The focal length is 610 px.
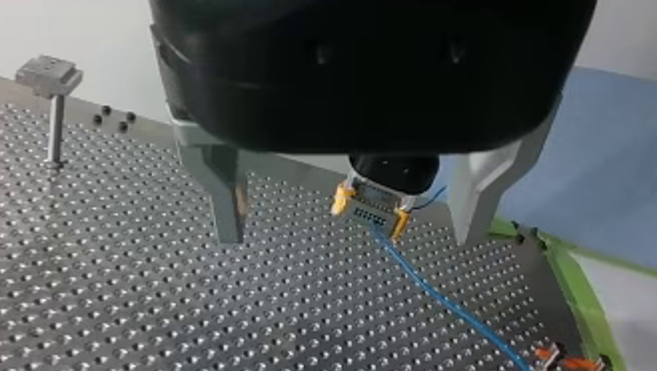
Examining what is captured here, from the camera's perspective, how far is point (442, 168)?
2.913 feet

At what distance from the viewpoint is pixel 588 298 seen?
0.691 m

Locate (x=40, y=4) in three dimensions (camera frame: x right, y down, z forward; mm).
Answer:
(-540, -339, 1133)

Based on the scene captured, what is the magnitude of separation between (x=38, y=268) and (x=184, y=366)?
0.147 metres

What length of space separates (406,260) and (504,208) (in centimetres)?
24.5

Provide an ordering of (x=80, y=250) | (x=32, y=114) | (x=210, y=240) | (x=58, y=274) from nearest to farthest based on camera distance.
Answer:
1. (x=58, y=274)
2. (x=80, y=250)
3. (x=210, y=240)
4. (x=32, y=114)

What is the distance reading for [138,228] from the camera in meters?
0.557

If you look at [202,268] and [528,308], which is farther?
[528,308]

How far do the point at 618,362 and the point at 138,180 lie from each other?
51.3cm

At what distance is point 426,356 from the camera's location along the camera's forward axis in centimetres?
52.8

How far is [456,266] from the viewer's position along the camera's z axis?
2.185 ft

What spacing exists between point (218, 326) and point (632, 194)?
68.4cm

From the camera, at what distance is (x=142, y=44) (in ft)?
3.773

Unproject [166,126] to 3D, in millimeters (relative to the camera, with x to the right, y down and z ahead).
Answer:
(-200, -73, 744)

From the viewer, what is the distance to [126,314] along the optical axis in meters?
0.461

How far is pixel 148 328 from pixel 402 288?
0.835 ft

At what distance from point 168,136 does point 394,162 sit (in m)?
0.348

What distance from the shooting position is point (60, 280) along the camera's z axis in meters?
0.471

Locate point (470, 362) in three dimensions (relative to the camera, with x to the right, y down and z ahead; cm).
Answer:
(12.4, 15.5, 53.6)

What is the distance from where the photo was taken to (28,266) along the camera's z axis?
47.3 centimetres

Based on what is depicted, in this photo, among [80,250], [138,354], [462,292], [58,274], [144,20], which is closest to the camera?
[138,354]

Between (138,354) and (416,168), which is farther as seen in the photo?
(416,168)

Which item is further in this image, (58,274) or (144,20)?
(144,20)
